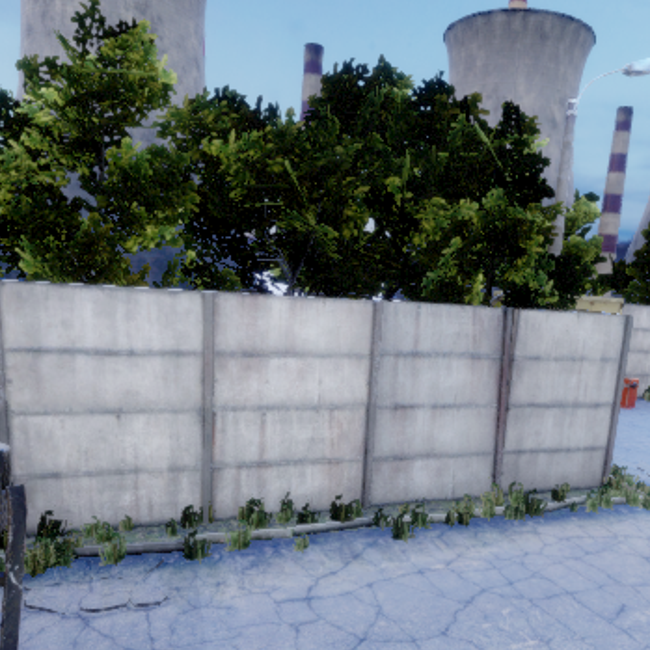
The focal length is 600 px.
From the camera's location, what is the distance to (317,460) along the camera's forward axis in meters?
10.2

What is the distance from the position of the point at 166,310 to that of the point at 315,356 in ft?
7.88

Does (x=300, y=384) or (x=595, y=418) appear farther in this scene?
(x=595, y=418)

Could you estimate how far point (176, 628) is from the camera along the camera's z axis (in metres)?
6.83

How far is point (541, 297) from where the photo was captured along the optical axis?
13.5m

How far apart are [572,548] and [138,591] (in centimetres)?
659

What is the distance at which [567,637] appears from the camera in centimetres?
658

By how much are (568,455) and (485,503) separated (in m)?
2.61

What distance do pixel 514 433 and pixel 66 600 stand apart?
800 centimetres

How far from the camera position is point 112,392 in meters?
9.25

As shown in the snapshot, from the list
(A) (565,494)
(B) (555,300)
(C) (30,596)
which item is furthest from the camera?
(B) (555,300)

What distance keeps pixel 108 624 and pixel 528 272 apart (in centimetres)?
1102

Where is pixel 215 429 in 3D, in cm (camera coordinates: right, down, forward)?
(-171, 173, 973)

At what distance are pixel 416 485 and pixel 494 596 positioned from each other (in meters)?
3.40

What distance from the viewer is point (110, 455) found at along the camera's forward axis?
933 cm

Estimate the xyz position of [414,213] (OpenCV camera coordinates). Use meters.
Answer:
(2.06, -2.41, 13.57)

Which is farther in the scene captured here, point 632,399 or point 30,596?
point 632,399

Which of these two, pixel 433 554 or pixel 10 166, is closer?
pixel 433 554

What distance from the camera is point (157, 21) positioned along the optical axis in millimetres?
80760

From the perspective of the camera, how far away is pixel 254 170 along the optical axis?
13.9 meters

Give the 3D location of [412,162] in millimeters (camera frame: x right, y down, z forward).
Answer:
(2259, -3919, 15257)

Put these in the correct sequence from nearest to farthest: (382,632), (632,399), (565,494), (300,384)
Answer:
(382,632)
(300,384)
(565,494)
(632,399)

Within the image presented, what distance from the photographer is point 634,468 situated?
13.4 meters
